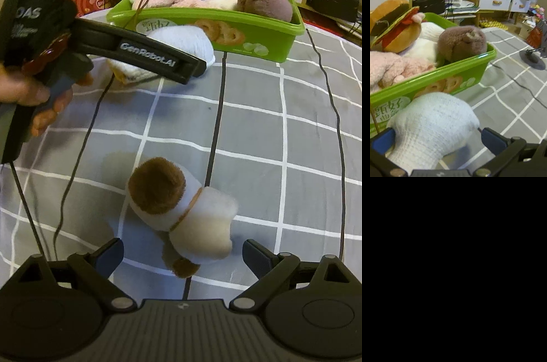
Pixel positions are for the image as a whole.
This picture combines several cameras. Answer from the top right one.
How far from the camera would you say the brown plush near (462, 43) is? Answer in centimetres. Roughly is fine. Answer in JSON.
=> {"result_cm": 18}
How far from the camera would you say the pink plush near (374, 77) is? Answer in centimetres. Roughly is fine. Answer in JSON.
=> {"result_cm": 13}
How far from the camera would you say pixel (452, 33) is? Answer in centimetres. Roughly is fine. Answer in JSON.
=> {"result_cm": 19}
